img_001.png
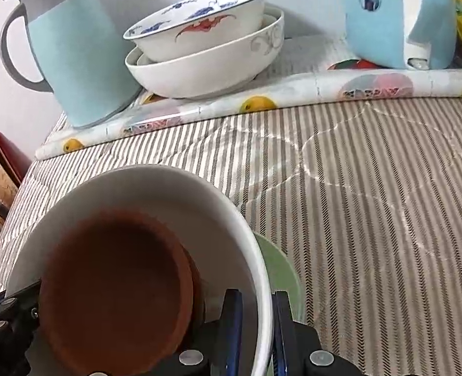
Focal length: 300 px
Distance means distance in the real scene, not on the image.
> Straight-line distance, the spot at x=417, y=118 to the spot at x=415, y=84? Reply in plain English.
1.4 inches
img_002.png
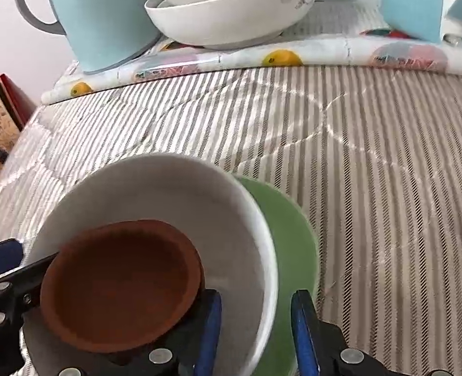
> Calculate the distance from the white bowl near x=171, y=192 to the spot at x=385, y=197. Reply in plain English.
roughly 5.3 inches
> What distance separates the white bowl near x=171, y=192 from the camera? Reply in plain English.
Approximately 5.9 inches.
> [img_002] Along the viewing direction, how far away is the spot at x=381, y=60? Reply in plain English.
Close to 9.5 inches.
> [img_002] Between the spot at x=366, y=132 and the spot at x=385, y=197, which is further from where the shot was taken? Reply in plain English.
My answer is the spot at x=366, y=132.
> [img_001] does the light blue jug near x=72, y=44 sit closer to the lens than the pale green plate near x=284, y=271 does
Nope
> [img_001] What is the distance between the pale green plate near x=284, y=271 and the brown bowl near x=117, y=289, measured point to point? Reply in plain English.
It's about 3.5 inches.
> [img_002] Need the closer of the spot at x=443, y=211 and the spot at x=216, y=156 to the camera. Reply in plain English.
The spot at x=443, y=211 is closer.
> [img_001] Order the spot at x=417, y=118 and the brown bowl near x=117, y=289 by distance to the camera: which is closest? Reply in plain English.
The brown bowl near x=117, y=289 is closest.
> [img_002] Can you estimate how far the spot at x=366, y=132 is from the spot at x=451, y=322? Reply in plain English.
~5.9 inches
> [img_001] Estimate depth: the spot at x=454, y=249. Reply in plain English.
Estimated at 6.7 inches.
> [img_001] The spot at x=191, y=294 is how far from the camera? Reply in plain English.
Close to 3.9 inches.
